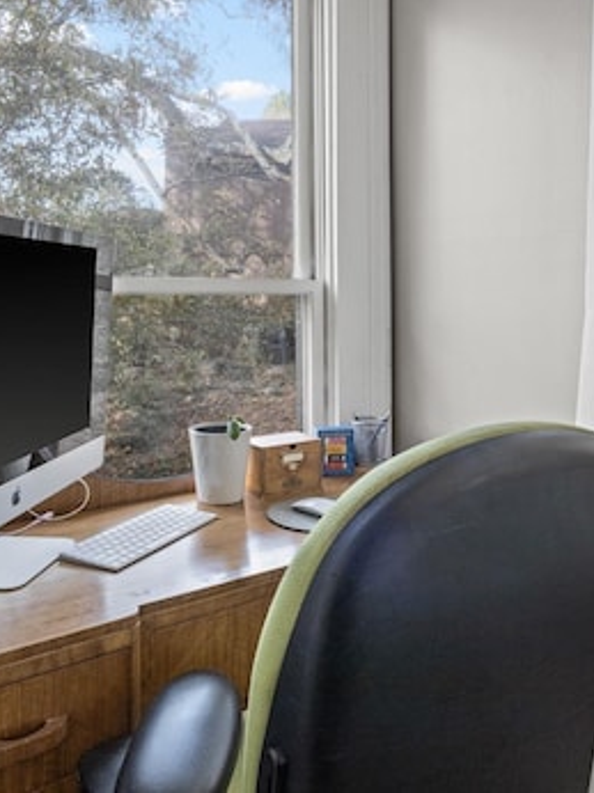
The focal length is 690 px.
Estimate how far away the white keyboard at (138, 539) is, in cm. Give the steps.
Edge pixels: (78, 566), (204, 510)
Physical size ≈ 27.9 cm
Size in the image = √((204 - 78)² + (566 - 510)²) = 138 px
Depth = focal length × physical size / size in the image = 690 × 27.9 / 138 = 139.5 cm
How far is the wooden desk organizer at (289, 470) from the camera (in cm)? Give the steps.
Edge pixels: (247, 466), (322, 466)
Physical size ≈ 19.0 cm
Size in the image = 322 - 247 = 75 px
Depth = focal length × physical size / size in the image = 690 × 19.0 / 75 = 174.8 cm
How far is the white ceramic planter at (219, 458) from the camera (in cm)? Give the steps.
Edge pixels: (219, 422), (219, 506)
Physical size ≈ 20.4 cm
Size in the image = 506 - 422 = 84 px
Depth = focal length × physical size / size in the image = 690 × 20.4 / 84 = 167.6 cm
